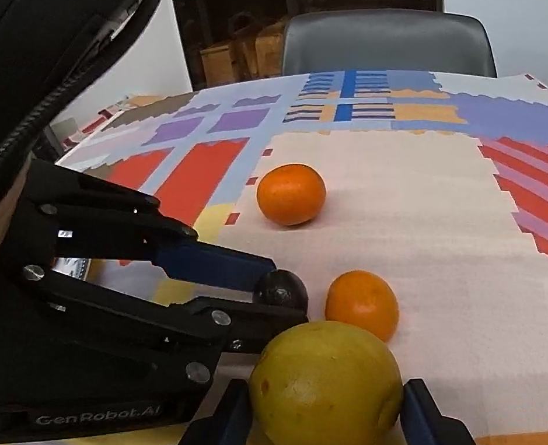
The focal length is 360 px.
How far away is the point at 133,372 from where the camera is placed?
0.260ft

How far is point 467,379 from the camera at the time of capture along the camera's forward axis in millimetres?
118

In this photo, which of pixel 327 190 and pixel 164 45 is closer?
pixel 327 190

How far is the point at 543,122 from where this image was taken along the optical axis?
12.51 inches

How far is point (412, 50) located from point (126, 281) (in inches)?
21.96

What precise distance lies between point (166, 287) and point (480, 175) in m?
0.230

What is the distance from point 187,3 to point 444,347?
4.272 feet

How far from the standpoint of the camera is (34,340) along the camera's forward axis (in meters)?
0.067

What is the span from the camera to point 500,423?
9.9 centimetres

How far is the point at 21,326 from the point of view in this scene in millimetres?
68

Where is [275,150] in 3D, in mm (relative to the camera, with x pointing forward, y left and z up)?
(317, 0, 65)

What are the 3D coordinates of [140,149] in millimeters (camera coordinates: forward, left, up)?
(405, 159, 91)

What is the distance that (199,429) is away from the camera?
3.21 inches

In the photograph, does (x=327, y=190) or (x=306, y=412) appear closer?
(x=306, y=412)

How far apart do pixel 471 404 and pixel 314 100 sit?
1.263 feet

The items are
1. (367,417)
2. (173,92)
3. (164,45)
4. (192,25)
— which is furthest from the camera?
(173,92)

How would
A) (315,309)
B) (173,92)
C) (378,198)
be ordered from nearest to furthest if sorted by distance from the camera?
1. (315,309)
2. (378,198)
3. (173,92)

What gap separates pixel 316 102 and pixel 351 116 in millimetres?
71

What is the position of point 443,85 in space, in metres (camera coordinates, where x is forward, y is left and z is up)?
(0.439, -0.225, 0.202)

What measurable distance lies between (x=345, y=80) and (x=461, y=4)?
0.651m

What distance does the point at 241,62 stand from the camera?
4.084 ft

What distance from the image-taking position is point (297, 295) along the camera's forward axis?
14.8 cm

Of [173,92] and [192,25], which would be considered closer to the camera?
[192,25]
